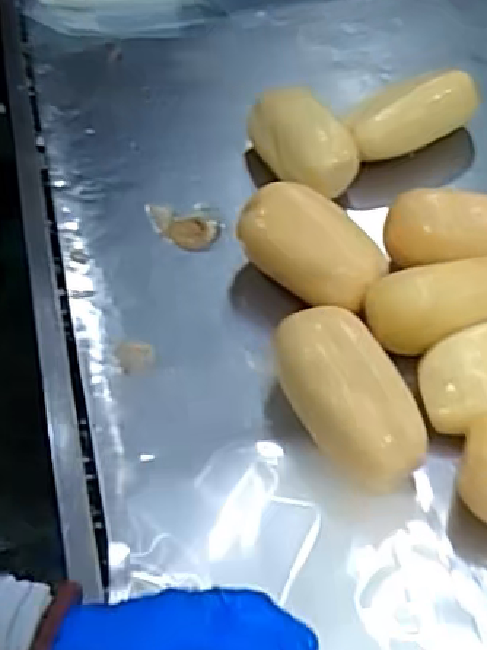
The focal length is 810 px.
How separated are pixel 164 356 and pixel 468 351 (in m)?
0.250

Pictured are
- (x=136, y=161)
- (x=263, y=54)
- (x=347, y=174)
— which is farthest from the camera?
(x=263, y=54)

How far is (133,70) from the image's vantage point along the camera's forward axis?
3.021 feet

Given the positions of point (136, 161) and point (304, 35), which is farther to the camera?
point (304, 35)

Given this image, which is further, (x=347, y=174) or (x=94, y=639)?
(x=347, y=174)

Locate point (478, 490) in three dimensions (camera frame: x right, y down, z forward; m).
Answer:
(0.159, 0.111, 0.550)

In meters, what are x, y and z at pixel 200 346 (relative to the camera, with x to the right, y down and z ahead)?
(-0.036, 0.017, 0.696)

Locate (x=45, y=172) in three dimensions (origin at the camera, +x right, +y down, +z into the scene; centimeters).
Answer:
(-19.7, -15.3, 81.9)

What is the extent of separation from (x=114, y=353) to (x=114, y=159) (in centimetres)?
24.4

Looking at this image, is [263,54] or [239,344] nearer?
[239,344]

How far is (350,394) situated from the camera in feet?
1.931

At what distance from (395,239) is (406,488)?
0.220m

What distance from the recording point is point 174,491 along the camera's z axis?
0.602 meters

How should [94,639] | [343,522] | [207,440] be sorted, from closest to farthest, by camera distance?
1. [94,639]
2. [343,522]
3. [207,440]

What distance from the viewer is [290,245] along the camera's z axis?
68.9cm

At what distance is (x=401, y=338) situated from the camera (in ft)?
2.116

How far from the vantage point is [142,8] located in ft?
3.279

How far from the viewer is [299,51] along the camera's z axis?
36.77 inches

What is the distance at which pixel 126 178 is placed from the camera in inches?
32.20

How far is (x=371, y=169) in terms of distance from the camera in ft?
2.654

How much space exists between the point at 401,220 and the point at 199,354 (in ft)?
0.675

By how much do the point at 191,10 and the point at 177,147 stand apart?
0.913 feet

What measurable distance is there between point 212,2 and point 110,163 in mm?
320
